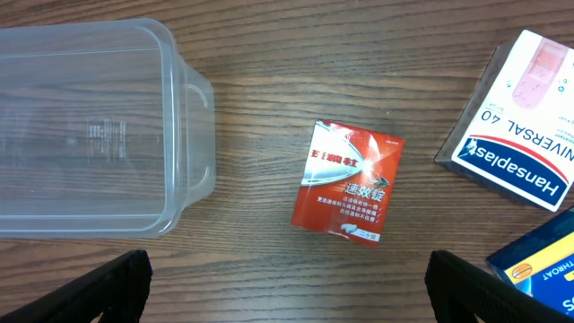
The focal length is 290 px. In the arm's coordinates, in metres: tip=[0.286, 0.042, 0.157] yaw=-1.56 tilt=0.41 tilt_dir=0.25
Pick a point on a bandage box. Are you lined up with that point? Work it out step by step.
Bandage box: at (507, 148)
Where the gripper would land: (302, 200)
Offset right in the picture: about 0.146 m
Offset up in the picture: about 0.041 m
Picture right, in the arm's axes = (cos(yaw), sin(yaw)) = (cos(-1.56), sin(-1.56)) = (0.011, -1.000)
Picture up, in the arm's axes = (-sin(yaw), cos(yaw)) = (1.000, 0.011)
Move = offset right * picture right + offset up * picture up = 0.146 * (0.011, -1.000) + 0.041 * (1.000, 0.011) = (0.043, -0.146) m
Goal = tip + move = (0.286, 0.042) + (0.043, -0.146) = (0.329, -0.104) m
Length of the move = sqrt(0.043^2 + (-0.146)^2) = 0.152 m
Lined up (within 0.02 m)? 0.152 >= 0.02, so no
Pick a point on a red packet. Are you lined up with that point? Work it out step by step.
Red packet: at (347, 183)
Where the gripper would land: (302, 200)
Offset right in the picture: about 0.034 m
Offset up in the picture: about 0.014 m
Picture right, in the arm's axes = (cos(yaw), sin(yaw)) = (cos(-1.56), sin(-1.56)) = (0.011, -1.000)
Picture up, in the arm's axes = (-sin(yaw), cos(yaw)) = (1.000, 0.011)
Move = offset right * picture right + offset up * picture up = 0.034 * (0.011, -1.000) + 0.014 * (1.000, 0.011) = (0.014, -0.034) m
Goal = tip + move = (0.286, 0.042) + (0.014, -0.034) = (0.300, 0.008) m
Length of the move = sqrt(0.014^2 + (-0.034)^2) = 0.037 m
Lined up (within 0.02 m)? 0.037 >= 0.02, so no
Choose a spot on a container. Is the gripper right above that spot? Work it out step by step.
Container: at (108, 124)
Where the gripper would land: (302, 200)
Offset right in the picture: about -0.194 m
Offset up in the picture: about 0.064 m
Picture right, in the arm's axes = (cos(yaw), sin(yaw)) = (cos(-1.56), sin(-1.56)) = (0.011, -1.000)
Picture up, in the arm's axes = (-sin(yaw), cos(yaw)) = (1.000, 0.011)
Move = offset right * picture right + offset up * picture up = -0.194 * (0.011, -1.000) + 0.064 * (1.000, 0.011) = (0.062, 0.195) m
Goal = tip + move = (0.286, 0.042) + (0.062, 0.195) = (0.348, 0.237) m
Length of the move = sqrt(0.062^2 + 0.195^2) = 0.205 m
Lined up (within 0.02 m)? 0.205 >= 0.02, so no
